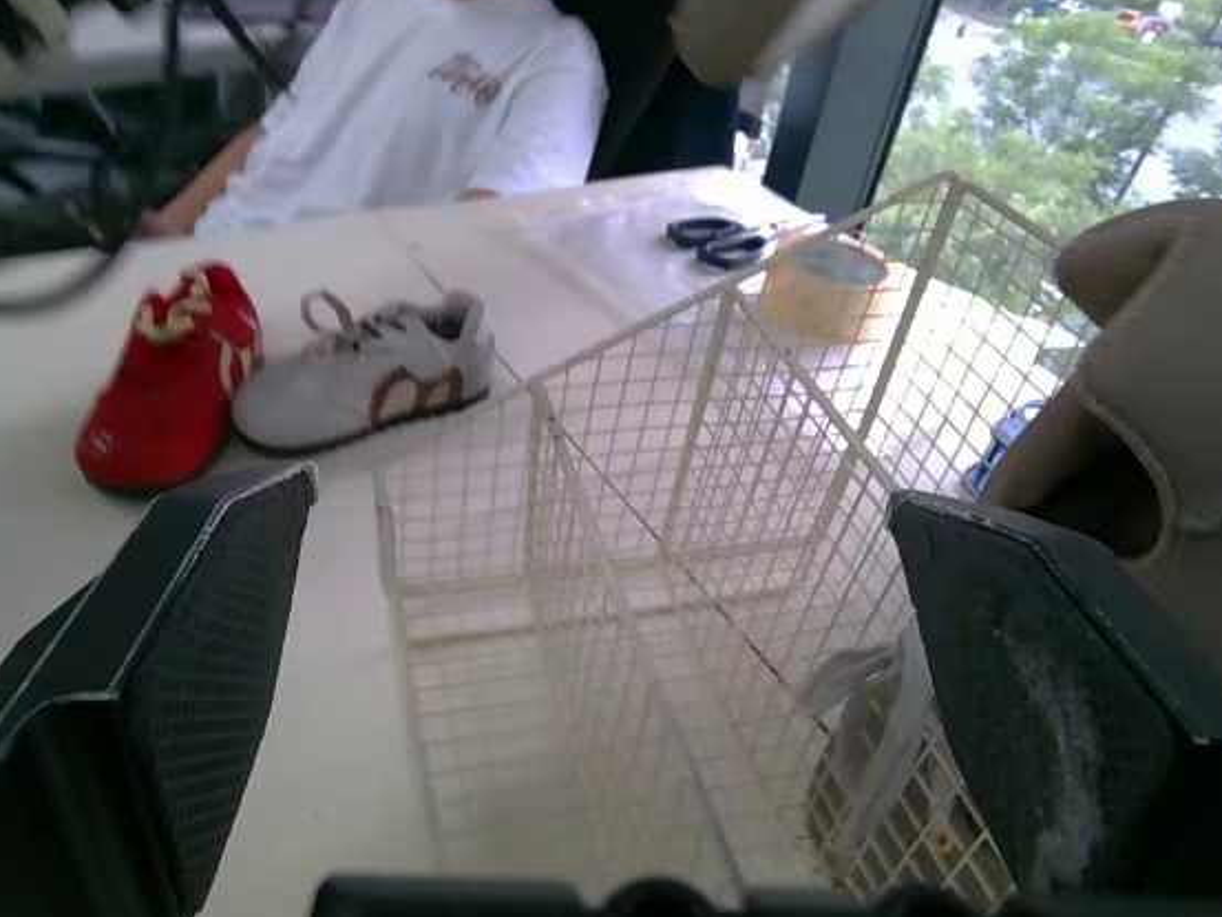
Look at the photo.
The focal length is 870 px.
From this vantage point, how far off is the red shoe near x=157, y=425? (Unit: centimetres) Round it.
About 46 centimetres
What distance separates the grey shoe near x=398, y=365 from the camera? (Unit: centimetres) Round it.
About 49 centimetres
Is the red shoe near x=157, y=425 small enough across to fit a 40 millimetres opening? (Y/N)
N
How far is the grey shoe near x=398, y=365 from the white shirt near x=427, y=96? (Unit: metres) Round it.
About 0.57 metres
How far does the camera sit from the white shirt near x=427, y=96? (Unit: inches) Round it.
About 37 inches
